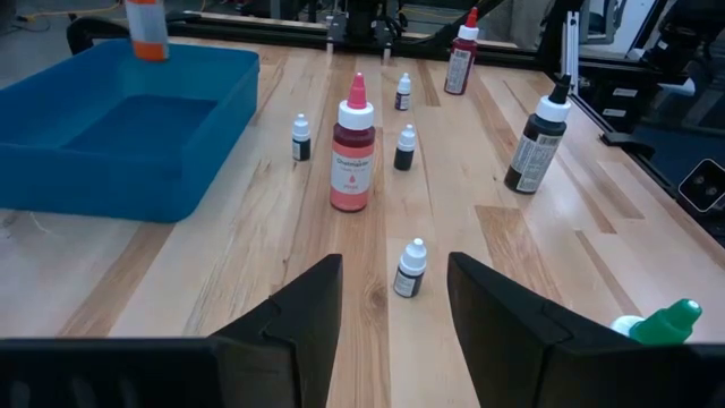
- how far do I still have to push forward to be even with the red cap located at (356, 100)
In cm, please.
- 19.7 cm
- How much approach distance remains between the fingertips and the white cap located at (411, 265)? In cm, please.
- 12.7 cm
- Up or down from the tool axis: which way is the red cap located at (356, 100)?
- Up
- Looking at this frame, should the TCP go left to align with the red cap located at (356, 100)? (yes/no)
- Yes
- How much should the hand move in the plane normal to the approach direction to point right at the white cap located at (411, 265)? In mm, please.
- Right 21 mm; down 68 mm
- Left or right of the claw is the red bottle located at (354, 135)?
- Left
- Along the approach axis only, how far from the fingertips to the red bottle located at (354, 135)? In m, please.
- 0.195 m
